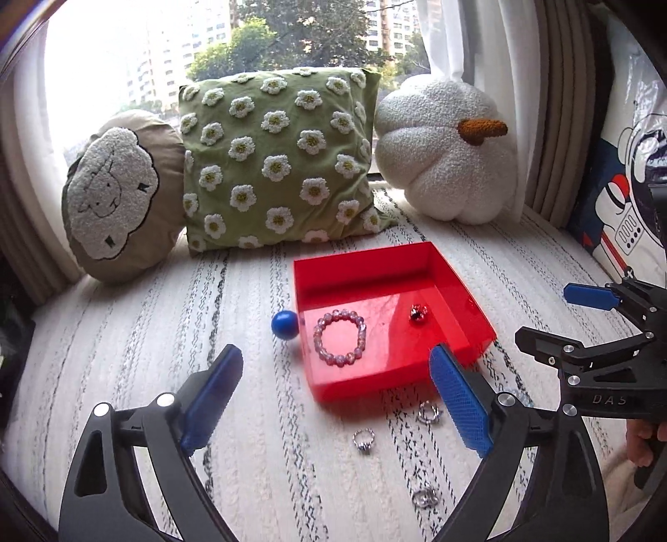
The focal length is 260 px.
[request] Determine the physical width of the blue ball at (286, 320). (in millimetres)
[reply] about 30 millimetres
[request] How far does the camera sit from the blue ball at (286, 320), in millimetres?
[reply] about 275 millimetres
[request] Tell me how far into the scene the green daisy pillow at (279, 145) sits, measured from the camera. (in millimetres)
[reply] about 376 millimetres
